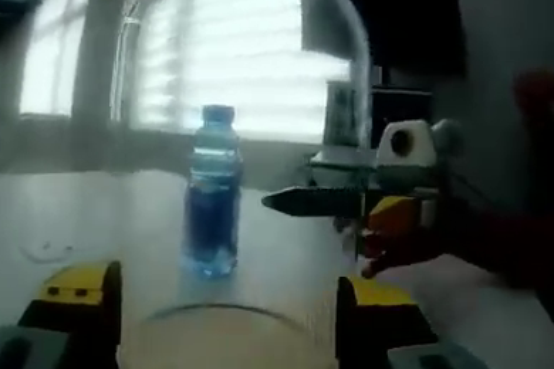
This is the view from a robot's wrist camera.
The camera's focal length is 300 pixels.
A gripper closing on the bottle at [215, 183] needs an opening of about 5.9 centimetres.
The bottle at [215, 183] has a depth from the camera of 33.6 centimetres.
